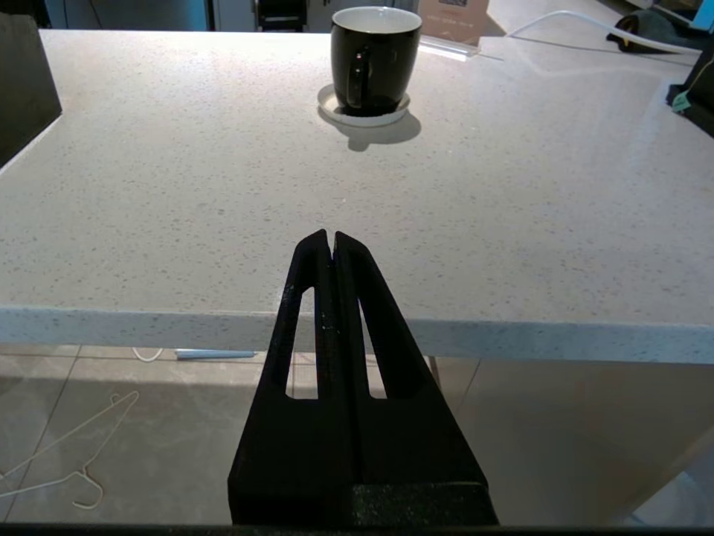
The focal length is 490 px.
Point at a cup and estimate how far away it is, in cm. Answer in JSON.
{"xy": [375, 32], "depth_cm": 45.4}
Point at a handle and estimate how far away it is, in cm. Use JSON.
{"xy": [359, 64], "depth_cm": 47.4}
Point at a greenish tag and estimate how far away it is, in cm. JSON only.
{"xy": [680, 103], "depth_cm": 54.4}
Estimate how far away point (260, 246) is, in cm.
37.4
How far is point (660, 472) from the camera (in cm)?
50.2
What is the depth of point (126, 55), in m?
0.685
